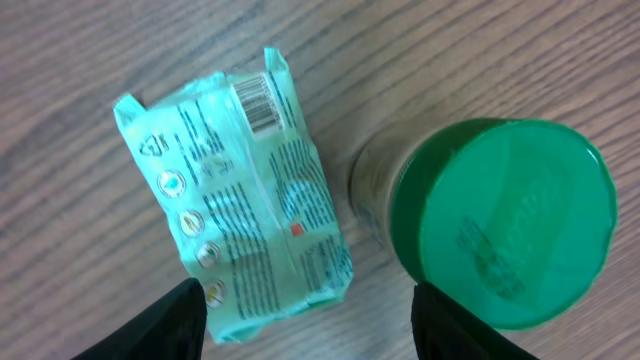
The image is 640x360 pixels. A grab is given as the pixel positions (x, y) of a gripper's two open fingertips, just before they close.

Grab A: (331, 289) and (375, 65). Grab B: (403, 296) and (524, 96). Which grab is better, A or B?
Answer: B

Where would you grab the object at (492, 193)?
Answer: [[421, 306], [505, 96]]

